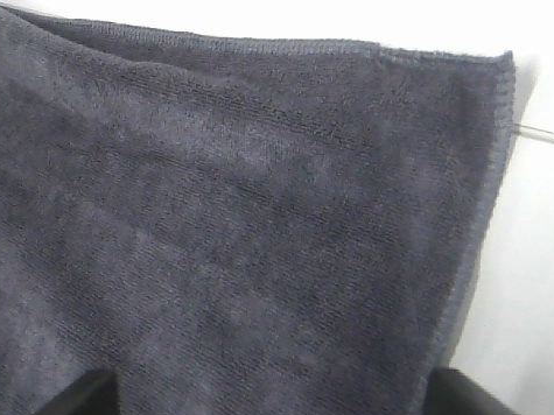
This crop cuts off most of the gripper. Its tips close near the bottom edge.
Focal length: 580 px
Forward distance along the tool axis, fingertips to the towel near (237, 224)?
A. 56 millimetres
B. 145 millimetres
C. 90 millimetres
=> C
